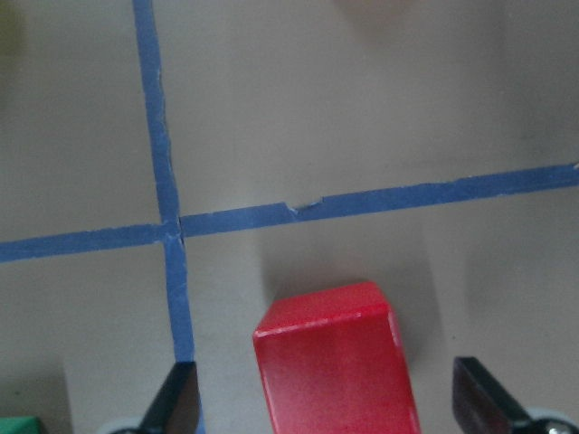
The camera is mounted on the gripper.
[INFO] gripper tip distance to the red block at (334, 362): 2.2 centimetres
